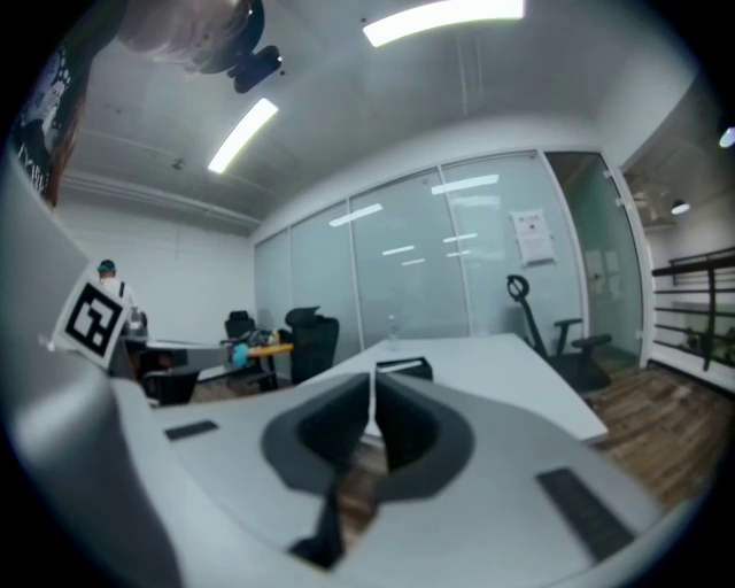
real distance pixel (408, 275) to pixel (504, 175):
5 feet
pixel (238, 184) distance from viewpoint:
8 feet
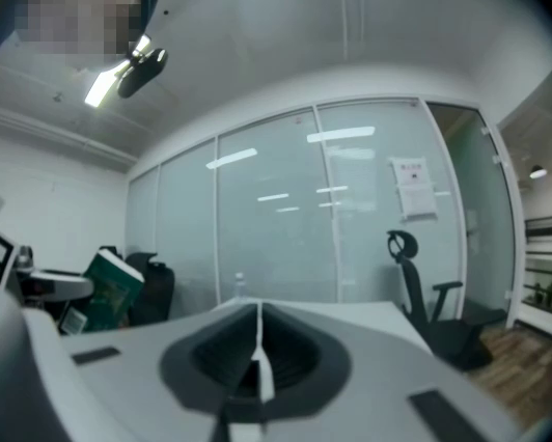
real distance pixel (123, 178) to pixel (153, 244):
6 feet
pixel (183, 216) distance from viewpoint:
5 feet
